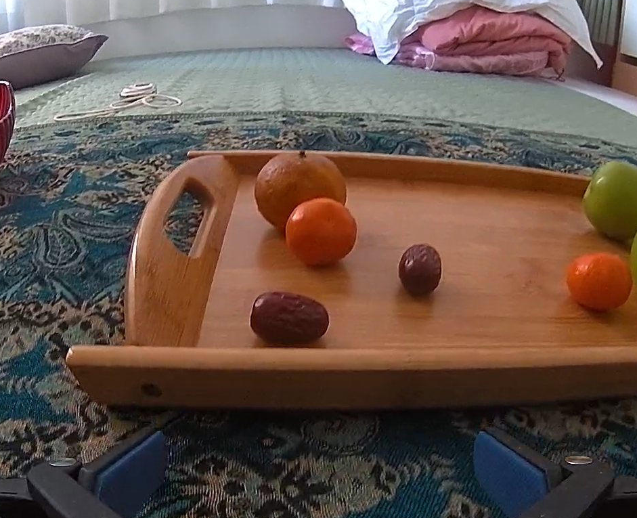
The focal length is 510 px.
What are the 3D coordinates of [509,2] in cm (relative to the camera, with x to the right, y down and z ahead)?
(53.3, -74.2, 123.3)

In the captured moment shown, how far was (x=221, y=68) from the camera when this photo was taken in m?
1.140

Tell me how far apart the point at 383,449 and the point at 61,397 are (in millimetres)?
127

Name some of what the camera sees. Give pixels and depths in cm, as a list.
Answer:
- honey-brown wooden tray [435,367]: 17.0 cm

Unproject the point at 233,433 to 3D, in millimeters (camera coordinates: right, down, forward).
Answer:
(-30, 62, 171)

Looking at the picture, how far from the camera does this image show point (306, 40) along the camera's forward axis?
5.185ft

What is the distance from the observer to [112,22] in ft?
4.779

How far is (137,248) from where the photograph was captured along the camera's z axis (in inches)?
8.48

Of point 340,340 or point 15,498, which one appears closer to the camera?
point 15,498

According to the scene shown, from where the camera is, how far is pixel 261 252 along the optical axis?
27.7cm

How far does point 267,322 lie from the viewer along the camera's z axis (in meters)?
0.197

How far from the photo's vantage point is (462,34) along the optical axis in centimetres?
122.2

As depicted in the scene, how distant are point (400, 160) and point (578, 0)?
1.670 meters

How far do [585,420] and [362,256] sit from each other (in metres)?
0.147

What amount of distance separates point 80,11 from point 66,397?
65.62 inches

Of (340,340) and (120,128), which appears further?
(120,128)

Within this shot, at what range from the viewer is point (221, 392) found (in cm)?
17.0

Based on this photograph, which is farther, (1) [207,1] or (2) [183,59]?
(1) [207,1]
